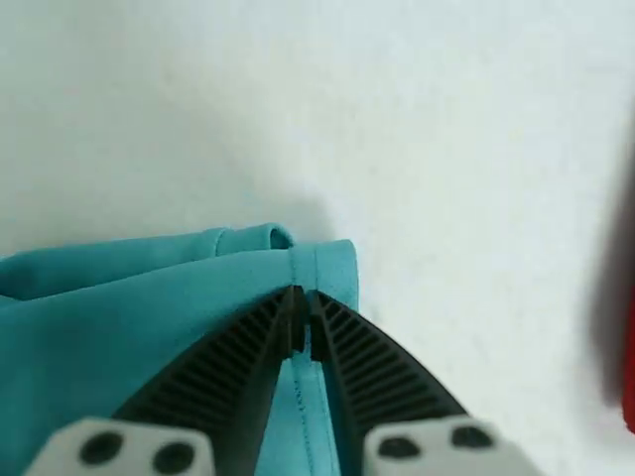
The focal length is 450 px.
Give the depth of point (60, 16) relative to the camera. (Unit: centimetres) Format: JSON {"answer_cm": 14.6}
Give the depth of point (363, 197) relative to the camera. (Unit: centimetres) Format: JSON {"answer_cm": 15.3}
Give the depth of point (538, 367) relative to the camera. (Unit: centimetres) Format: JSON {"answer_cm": 16.3}
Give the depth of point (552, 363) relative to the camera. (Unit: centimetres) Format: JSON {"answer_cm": 16.2}
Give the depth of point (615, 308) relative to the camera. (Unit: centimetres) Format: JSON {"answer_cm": 15.6}
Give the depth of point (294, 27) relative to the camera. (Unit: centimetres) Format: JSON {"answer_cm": 14.2}
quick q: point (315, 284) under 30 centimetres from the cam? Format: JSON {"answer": true}
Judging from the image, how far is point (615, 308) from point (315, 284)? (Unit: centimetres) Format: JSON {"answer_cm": 10.7}
